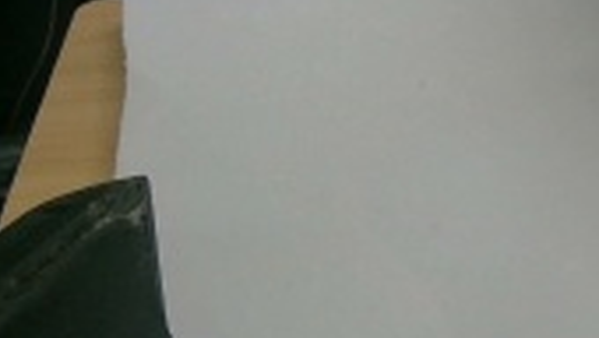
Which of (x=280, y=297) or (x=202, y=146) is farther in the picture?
(x=202, y=146)

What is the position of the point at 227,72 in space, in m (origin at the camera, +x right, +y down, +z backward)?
(-0.029, -0.041, -0.340)

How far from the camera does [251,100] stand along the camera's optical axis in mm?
313

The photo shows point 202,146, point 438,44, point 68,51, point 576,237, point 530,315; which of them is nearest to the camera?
point 530,315

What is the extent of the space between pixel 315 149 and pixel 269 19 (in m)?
0.137

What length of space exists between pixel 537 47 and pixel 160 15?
0.618 ft

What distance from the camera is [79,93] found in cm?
37.6

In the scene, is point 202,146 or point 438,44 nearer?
point 202,146

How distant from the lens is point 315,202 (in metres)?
0.245

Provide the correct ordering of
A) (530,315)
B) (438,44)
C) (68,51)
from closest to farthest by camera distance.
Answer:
(530,315)
(438,44)
(68,51)

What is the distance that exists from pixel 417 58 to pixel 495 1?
91 mm

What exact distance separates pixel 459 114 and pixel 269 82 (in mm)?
83

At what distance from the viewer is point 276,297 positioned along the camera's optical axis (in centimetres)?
20.6

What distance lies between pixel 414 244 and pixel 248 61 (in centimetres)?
15.5

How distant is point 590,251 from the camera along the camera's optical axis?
21.1cm

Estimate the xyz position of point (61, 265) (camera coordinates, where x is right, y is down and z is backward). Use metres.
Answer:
(-0.022, 0.009, -0.078)

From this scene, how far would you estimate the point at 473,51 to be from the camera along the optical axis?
0.345 meters

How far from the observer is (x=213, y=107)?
30.9 centimetres

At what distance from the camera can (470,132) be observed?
278mm

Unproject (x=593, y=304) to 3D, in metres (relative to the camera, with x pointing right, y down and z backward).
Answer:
(0.077, 0.036, -0.191)

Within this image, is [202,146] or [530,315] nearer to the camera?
[530,315]

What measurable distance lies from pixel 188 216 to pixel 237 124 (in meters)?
0.061

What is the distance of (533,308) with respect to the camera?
19.3 centimetres
